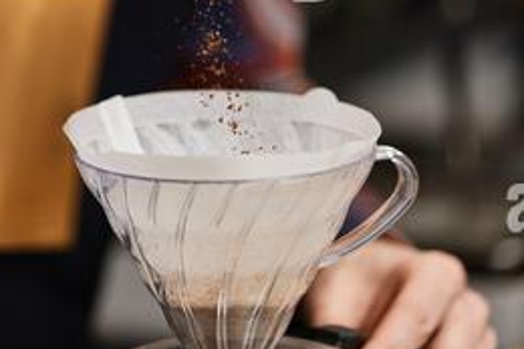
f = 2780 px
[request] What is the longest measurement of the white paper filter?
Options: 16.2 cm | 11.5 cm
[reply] 11.5 cm
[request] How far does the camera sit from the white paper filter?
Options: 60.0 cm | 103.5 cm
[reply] 103.5 cm
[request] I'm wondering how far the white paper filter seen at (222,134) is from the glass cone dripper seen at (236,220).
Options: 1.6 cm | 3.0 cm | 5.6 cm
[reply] 5.6 cm
